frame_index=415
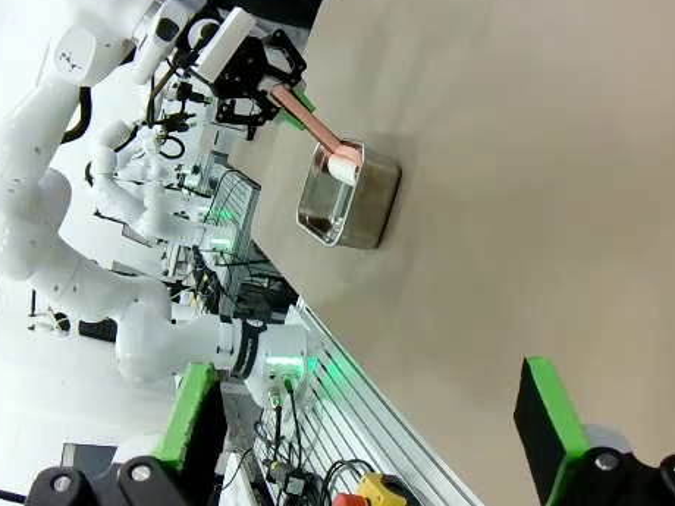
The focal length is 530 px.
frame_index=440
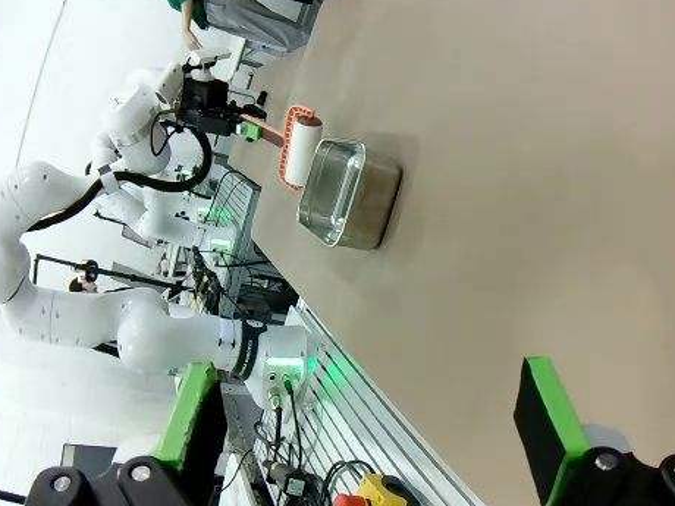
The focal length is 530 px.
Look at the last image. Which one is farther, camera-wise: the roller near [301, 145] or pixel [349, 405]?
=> pixel [349, 405]
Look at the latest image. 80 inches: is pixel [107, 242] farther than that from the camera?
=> yes
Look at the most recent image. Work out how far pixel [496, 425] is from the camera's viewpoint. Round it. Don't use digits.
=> fifteen inches
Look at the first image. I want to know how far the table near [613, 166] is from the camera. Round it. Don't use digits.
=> thirteen inches
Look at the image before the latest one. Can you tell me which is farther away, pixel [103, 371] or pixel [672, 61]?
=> pixel [103, 371]
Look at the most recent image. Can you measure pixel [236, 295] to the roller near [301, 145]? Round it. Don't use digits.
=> sixty inches
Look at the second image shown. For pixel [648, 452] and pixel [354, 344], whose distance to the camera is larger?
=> pixel [354, 344]
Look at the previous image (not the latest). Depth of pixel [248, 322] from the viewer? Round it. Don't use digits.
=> forty-four inches
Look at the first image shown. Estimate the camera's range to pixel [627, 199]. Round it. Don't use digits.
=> twelve inches
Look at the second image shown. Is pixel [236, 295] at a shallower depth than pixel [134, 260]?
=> yes
